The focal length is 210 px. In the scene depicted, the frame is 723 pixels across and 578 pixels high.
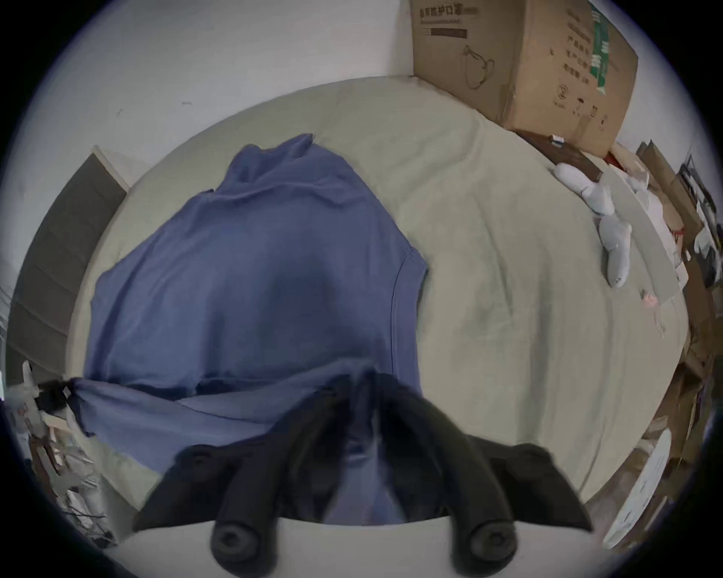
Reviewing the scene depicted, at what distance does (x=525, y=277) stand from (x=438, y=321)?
0.330 ft

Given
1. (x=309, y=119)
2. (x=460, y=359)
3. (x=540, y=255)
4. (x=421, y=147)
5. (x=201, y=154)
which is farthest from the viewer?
(x=201, y=154)

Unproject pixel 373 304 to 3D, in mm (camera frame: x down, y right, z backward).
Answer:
(11, 9, -163)

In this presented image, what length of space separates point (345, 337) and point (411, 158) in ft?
0.79

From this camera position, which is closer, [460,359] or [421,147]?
[460,359]

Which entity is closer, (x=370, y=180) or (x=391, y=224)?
(x=391, y=224)

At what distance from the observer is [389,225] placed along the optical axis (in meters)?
0.19

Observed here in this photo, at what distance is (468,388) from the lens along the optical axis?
13.2cm

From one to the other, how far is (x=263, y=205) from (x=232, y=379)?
0.598 feet

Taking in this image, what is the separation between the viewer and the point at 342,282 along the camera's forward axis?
0.17m

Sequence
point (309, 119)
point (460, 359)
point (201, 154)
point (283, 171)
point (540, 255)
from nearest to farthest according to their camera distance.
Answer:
1. point (460, 359)
2. point (540, 255)
3. point (283, 171)
4. point (309, 119)
5. point (201, 154)

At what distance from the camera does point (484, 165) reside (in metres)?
0.23

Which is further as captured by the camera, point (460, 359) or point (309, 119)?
point (309, 119)

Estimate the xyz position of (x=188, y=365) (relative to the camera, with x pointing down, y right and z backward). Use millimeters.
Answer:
(74, -169, -155)

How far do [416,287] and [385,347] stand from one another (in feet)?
0.17

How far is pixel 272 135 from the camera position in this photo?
342mm

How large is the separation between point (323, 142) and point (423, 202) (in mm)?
209

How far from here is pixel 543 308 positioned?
14.8 centimetres

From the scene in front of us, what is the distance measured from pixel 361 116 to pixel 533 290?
410 mm

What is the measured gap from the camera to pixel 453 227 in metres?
0.19

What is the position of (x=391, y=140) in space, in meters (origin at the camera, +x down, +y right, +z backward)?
(-0.224, 0.045, -0.271)

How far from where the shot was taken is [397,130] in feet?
0.94

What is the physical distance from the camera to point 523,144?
266 mm
